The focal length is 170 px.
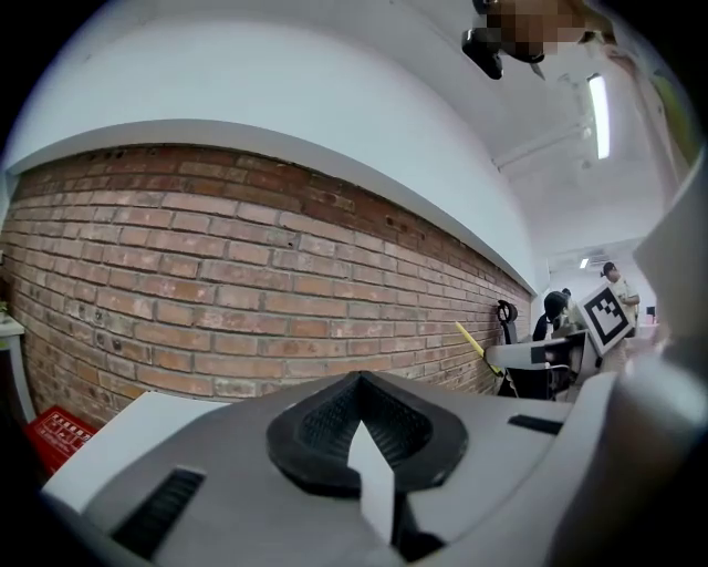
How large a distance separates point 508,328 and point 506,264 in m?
0.484

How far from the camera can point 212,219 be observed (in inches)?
13.45

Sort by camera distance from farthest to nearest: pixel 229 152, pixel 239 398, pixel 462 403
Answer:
1. pixel 229 152
2. pixel 239 398
3. pixel 462 403

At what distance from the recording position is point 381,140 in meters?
0.459

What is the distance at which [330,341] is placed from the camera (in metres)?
0.461

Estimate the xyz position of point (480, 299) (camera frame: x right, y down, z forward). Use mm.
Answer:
(801, 93, 926)

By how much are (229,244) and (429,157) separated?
826 millimetres

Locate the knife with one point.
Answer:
(472, 342)

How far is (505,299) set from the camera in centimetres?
119.8

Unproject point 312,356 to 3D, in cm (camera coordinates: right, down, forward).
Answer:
(-12.0, 19.6, 43.2)

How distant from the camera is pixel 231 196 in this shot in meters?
0.366

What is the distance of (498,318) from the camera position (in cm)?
106.5

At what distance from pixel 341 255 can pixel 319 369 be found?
0.342 m

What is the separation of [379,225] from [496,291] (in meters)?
1.160

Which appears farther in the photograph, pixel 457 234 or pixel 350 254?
pixel 457 234

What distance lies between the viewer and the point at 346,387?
9.0cm

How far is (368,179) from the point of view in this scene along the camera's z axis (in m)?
0.474

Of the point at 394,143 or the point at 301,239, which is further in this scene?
the point at 394,143
